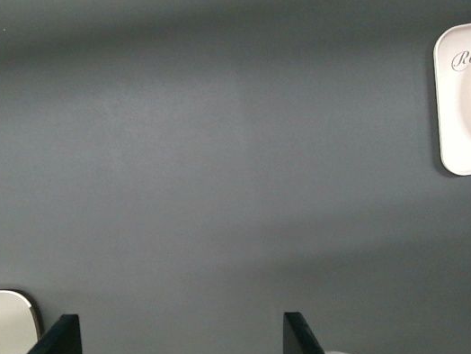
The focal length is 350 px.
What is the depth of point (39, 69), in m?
0.55
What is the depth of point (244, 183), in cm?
56.2
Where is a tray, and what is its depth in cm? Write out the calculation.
Position in the image: (463, 129)
Edges: (461, 25), (461, 175)
Apparent size = 175 - 25 = 150 px
Physical size: about 22.3 cm
Depth = focal length * physical size / apparent size = 350 * 22.3 / 150 = 52.0 cm
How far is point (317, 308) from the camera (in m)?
0.58
